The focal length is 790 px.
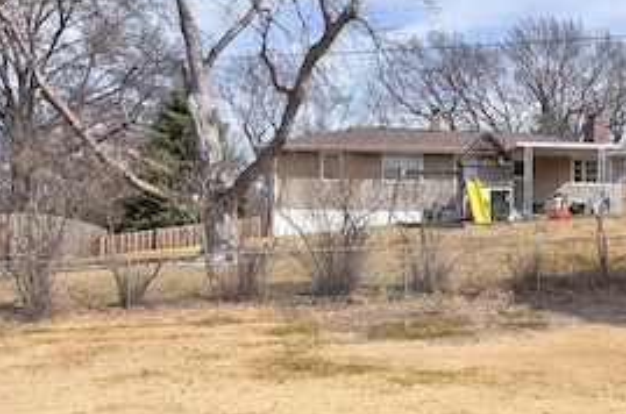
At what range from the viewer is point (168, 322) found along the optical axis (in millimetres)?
15081

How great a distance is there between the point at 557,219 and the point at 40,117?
23.8 meters

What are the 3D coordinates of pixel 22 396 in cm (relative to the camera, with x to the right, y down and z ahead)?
(-323, 216, 933)

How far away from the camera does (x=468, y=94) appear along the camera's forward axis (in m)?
50.9

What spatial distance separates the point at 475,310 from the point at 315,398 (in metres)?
6.67

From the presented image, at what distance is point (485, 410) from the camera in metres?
7.32

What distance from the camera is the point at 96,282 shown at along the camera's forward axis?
62.1 ft

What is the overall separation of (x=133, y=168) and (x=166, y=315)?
41.0 feet

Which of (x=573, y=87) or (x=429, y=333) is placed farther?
(x=573, y=87)

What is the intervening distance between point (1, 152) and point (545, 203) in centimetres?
2408

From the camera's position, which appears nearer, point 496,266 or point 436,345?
point 436,345

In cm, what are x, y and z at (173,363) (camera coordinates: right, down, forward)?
(-184, 214, 1091)

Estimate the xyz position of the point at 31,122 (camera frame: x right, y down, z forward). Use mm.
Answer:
(-11729, -3546, 35662)

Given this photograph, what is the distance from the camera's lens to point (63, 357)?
12.0m

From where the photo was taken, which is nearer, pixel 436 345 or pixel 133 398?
pixel 133 398

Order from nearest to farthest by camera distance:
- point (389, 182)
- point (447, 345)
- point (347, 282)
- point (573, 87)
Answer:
point (447, 345) → point (347, 282) → point (389, 182) → point (573, 87)

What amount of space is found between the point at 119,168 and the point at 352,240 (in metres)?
7.22

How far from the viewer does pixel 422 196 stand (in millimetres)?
33722

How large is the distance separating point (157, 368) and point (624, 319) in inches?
301

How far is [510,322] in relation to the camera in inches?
515

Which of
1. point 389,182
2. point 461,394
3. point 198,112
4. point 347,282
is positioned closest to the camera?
point 461,394

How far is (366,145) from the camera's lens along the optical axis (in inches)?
1347

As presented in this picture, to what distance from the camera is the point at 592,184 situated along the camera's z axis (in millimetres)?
34229
